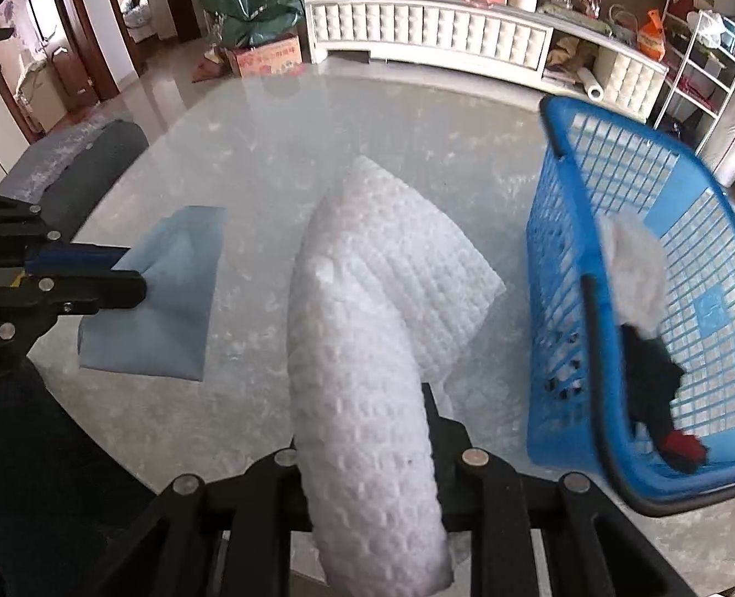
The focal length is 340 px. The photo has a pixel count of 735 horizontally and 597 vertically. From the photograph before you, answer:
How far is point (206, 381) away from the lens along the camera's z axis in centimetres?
19.4

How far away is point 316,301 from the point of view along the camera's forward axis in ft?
0.257

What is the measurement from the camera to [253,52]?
1.158 meters

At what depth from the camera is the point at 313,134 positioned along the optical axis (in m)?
0.324

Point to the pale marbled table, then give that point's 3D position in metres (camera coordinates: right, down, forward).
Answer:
[266,152], at (-0.103, -0.149, 0.313)

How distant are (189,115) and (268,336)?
0.401 metres

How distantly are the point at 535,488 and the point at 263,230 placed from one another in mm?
246

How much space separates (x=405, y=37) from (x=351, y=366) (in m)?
1.613

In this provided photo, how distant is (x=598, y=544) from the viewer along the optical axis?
0.140ft

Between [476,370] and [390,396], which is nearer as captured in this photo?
[390,396]

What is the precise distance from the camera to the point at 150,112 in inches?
57.62

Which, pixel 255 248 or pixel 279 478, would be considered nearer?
pixel 279 478

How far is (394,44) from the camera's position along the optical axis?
1.212 meters

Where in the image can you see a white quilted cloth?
(367, 349)

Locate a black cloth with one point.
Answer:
[651,372]

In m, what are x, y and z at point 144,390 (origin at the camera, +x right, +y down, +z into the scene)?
(-0.155, 0.061, 0.192)

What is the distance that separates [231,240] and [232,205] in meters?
0.043

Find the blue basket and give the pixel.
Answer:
(654, 284)

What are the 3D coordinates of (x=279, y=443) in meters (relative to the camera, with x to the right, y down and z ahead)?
(-0.050, 0.080, 0.173)

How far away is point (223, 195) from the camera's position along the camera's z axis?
0.927ft

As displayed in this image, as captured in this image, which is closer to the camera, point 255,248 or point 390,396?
point 390,396
